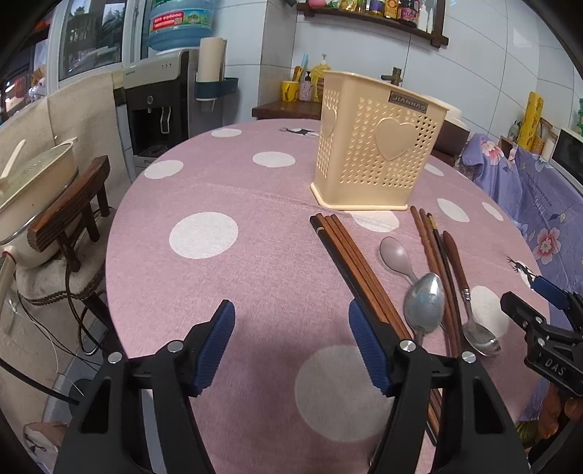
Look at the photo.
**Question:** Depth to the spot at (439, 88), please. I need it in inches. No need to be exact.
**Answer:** about 30 in

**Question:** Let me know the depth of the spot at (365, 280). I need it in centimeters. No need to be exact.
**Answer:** about 18 cm

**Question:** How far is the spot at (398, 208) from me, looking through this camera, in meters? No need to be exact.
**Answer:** about 0.28 m

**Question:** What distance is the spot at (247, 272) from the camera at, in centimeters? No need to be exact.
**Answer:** about 18 cm

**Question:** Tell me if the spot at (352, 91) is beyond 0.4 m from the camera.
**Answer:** no

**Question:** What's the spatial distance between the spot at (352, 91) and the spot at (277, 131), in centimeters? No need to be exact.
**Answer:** about 35 cm

